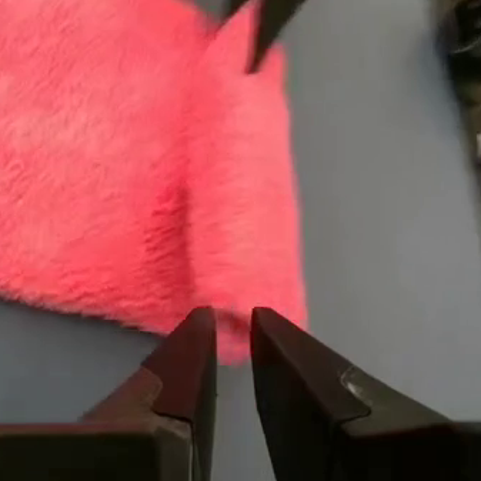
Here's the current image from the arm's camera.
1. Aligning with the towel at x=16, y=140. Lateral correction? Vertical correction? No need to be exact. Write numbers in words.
Left seven centimetres and up four centimetres.
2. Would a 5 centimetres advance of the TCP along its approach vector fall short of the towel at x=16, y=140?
Yes.
